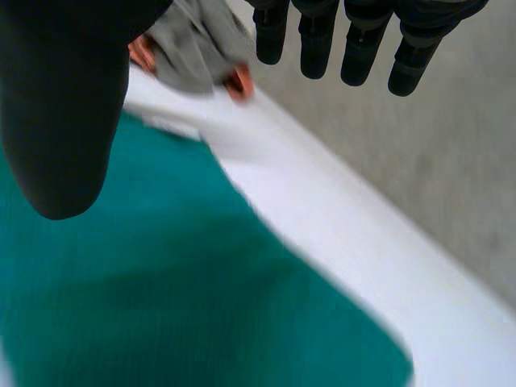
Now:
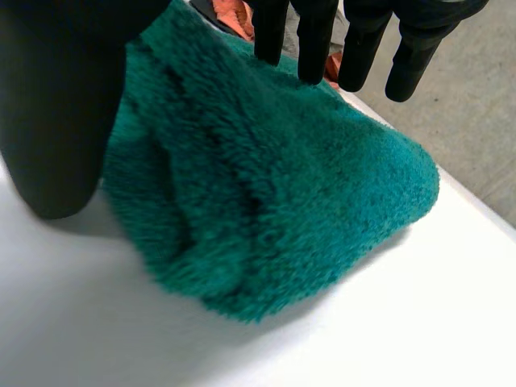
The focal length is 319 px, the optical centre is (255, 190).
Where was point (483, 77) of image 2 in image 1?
[375, 84]
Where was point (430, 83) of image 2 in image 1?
[334, 89]
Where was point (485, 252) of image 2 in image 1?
[341, 252]
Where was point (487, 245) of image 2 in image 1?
[349, 244]
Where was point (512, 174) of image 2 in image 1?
[402, 170]
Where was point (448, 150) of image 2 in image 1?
[352, 150]
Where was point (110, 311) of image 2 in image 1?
out of view
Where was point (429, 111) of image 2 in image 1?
[335, 115]
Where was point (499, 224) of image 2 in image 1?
[385, 218]
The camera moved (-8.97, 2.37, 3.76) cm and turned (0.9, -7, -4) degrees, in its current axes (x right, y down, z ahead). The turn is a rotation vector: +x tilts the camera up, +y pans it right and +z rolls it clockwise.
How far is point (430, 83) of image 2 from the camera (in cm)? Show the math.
Same point in image 1: (334, 89)
Lens distortion: small
Without the rotation = (334, 89) rotated by (-0.9, 7, 4) degrees = (383, 98)
Shift in x = 383 - 430 = -47 px
Pixels from centre = 383 - 255 = 128 px
Depth = (focal length * move right - pixels from centre * move ahead) / shift = (319 * (-8.97) - 128 * 3.76) / (-47) = (-2861.43 - 481.28) / (-47) = -3342.71 / (-47) = 71.1 cm
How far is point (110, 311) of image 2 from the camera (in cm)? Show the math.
Same point in image 1: out of view, so can't triangulate
Depth by eye ~ 11.2 cm
